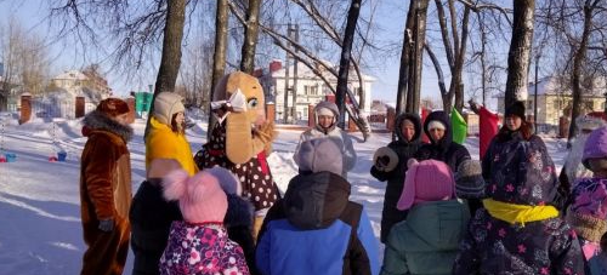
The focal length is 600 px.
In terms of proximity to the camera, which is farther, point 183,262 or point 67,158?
point 67,158

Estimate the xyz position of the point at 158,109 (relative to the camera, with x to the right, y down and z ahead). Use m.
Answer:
(-1.10, -0.21, 4.68)

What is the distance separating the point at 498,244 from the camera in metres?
2.86

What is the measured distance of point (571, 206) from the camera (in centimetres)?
319

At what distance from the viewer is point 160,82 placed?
384 inches

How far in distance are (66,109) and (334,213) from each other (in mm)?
43227

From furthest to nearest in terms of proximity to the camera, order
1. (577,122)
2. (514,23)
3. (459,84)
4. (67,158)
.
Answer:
(459,84), (67,158), (514,23), (577,122)

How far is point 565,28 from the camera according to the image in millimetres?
11716

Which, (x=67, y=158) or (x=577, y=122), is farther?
(x=67, y=158)

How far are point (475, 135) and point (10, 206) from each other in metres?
30.7

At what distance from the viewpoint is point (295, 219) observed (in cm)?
301

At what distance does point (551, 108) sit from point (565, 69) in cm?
5591

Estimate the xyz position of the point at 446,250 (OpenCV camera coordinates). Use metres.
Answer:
(0.77, 0.61, 3.21)

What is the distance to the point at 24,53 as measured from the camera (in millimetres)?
59420

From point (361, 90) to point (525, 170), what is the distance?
63.4ft

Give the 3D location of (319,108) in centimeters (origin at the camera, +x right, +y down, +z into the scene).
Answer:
(17, -29, 600)

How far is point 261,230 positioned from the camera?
10.7 ft

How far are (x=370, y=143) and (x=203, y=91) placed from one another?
3403cm

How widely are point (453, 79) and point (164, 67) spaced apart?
45.3 feet

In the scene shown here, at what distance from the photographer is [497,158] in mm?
2952

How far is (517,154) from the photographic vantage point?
2.83 m

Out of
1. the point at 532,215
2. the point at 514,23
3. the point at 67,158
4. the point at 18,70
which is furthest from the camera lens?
the point at 18,70
